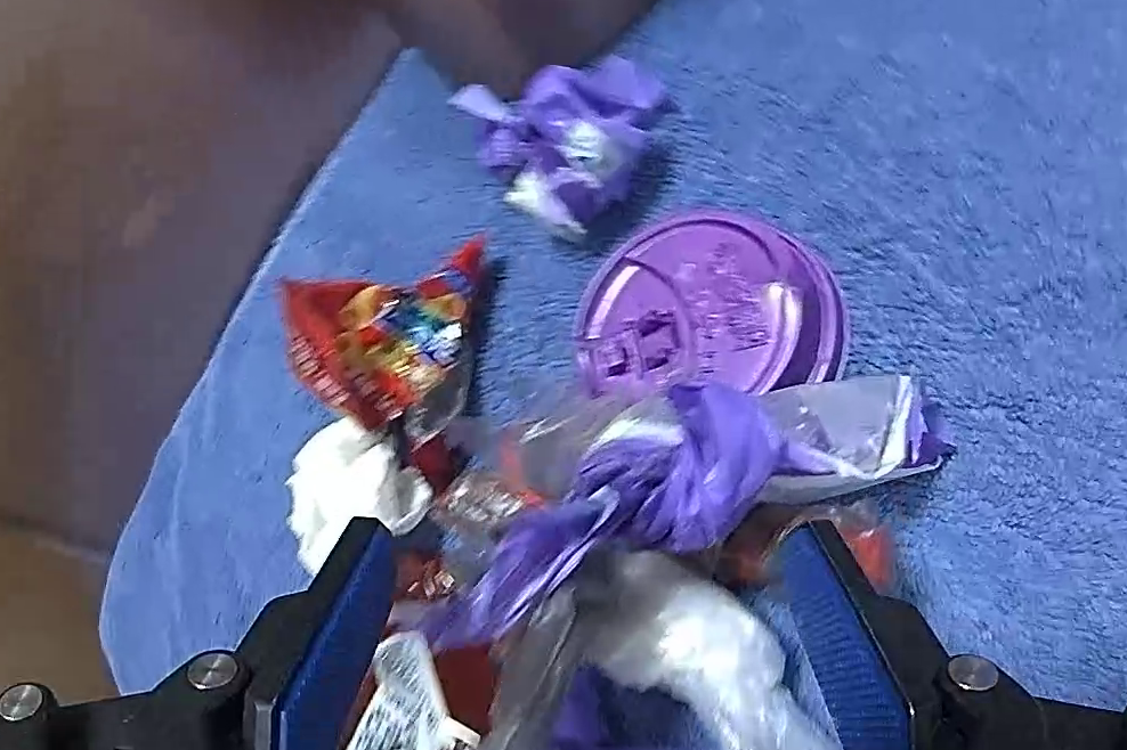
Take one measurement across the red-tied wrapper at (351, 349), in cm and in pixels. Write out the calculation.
Actual span: about 6.6 cm
Endpoints: (287, 342), (469, 364)
Span in the image = sqrt((469 - 287)^2 + (364 - 342)^2) = 183 px
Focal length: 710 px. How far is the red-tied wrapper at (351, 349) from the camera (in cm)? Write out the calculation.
Depth = focal length * actual span / span in the image = 710 * 6.6 / 183 = 25.6 cm
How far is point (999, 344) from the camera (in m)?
0.160
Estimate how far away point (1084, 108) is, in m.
0.164
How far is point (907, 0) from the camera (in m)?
0.214
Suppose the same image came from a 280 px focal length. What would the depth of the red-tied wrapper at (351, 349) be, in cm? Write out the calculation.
Depth = focal length * actual span / span in the image = 280 * 6.6 / 183 = 10.1 cm
